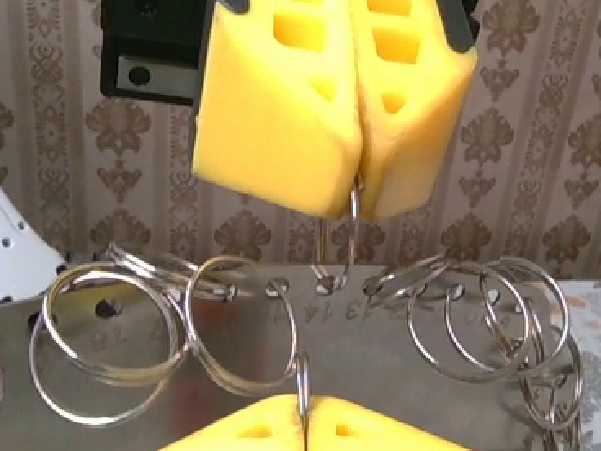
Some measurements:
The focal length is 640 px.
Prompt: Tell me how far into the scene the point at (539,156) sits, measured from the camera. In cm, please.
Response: The camera is 78.0 centimetres from the point at (539,156).

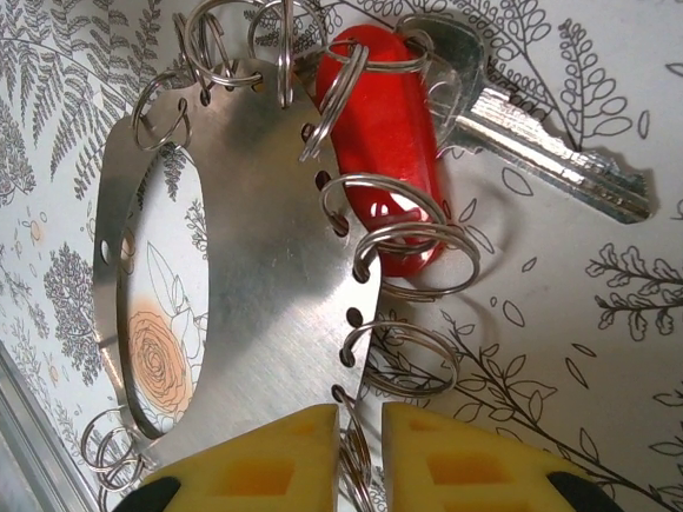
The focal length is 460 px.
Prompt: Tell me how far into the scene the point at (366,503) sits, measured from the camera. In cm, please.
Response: The camera is 11.2 centimetres from the point at (366,503).

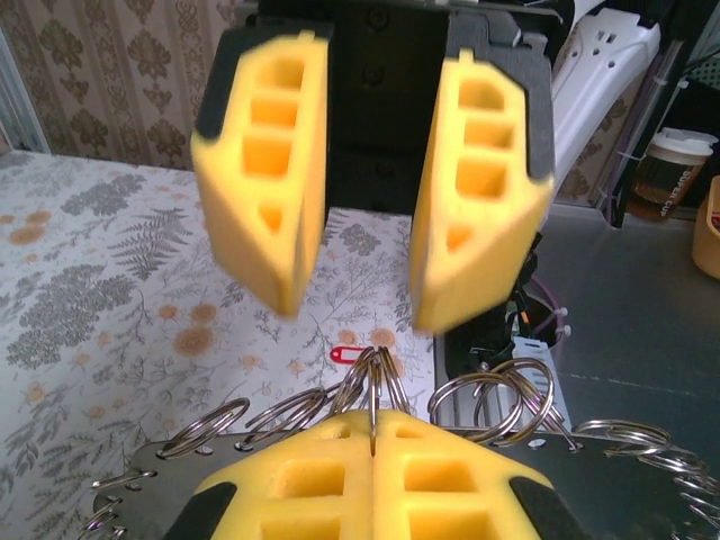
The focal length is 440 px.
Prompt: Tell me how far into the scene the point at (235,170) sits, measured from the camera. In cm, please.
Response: The camera is 8.7 centimetres from the point at (235,170).

